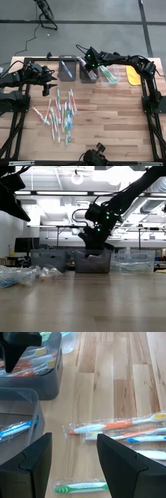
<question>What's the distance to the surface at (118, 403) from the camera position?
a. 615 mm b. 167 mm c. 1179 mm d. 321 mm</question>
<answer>d.</answer>
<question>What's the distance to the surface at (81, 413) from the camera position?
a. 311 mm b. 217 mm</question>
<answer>a.</answer>
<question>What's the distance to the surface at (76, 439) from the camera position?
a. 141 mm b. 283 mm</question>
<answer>b.</answer>
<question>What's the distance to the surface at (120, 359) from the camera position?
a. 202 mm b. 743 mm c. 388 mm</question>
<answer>c.</answer>
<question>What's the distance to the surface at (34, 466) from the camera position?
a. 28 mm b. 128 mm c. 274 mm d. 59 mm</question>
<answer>d.</answer>
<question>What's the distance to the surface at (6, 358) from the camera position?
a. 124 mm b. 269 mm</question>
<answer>b.</answer>
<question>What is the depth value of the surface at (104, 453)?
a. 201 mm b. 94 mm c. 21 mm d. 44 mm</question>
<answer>b.</answer>
